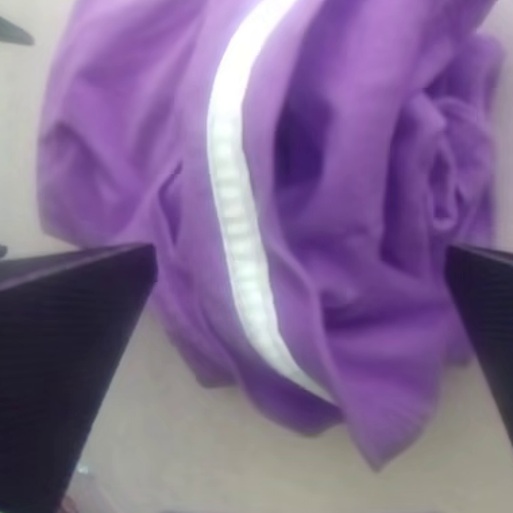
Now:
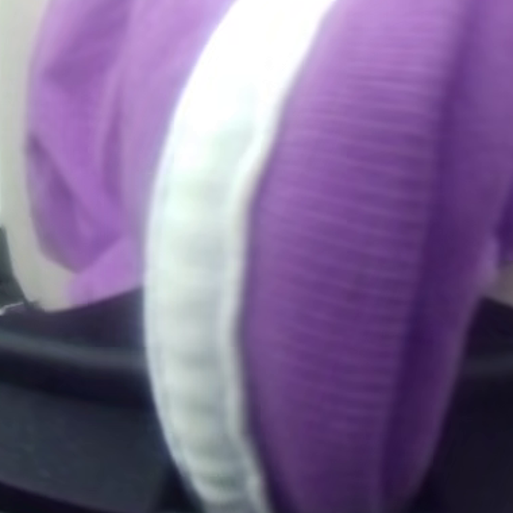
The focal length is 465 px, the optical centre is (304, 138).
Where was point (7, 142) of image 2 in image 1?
out of view
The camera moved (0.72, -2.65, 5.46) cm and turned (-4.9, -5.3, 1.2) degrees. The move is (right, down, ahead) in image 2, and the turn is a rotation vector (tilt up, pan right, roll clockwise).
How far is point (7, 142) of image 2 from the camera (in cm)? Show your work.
Same point in image 1: out of view, so can't triangulate
Estimated depth ≈ 53.6 cm
